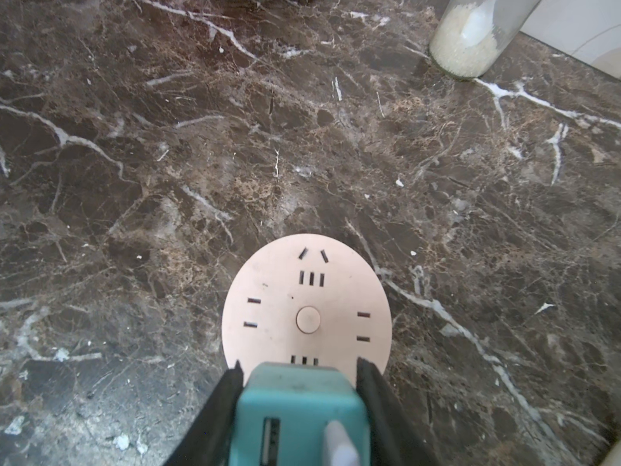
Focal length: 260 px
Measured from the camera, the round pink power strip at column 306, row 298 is 158 mm away.
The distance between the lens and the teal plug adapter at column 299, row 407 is 76 mm.
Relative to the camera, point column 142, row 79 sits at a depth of 230 mm.
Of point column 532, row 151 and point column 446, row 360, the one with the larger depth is point column 532, row 151.
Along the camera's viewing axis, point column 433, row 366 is 181 mm out.
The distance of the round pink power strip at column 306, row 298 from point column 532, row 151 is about 248 mm.
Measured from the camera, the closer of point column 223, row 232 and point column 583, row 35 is point column 223, row 232.
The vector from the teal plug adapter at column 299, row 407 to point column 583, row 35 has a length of 466 mm.
